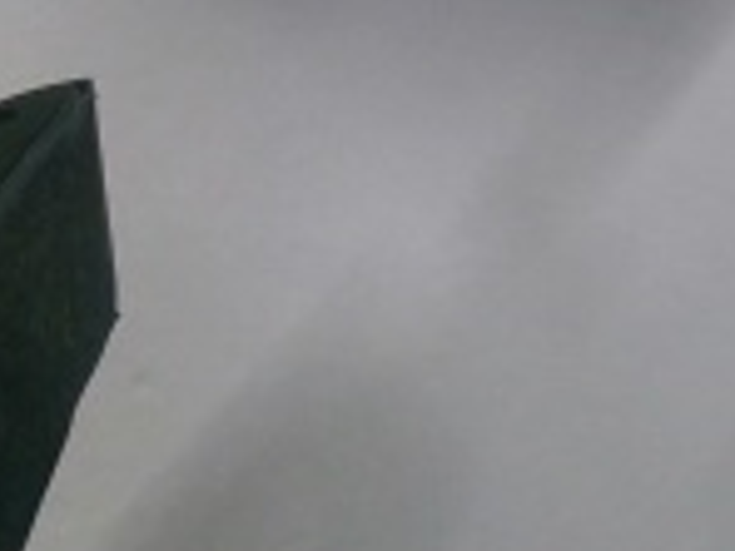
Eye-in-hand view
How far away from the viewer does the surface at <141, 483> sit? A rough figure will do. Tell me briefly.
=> 13 cm from the camera.
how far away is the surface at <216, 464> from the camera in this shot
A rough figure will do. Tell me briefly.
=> Maybe 13 cm.
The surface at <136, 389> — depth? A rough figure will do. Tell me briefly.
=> About 14 cm.
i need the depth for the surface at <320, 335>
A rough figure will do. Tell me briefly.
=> Around 14 cm.
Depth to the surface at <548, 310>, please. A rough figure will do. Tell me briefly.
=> About 15 cm.
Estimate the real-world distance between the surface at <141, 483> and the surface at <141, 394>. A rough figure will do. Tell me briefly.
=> Just about 1 cm.
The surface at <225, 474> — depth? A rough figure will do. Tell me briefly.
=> Looks like 13 cm.
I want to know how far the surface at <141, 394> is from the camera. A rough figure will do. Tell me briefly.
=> Around 14 cm.
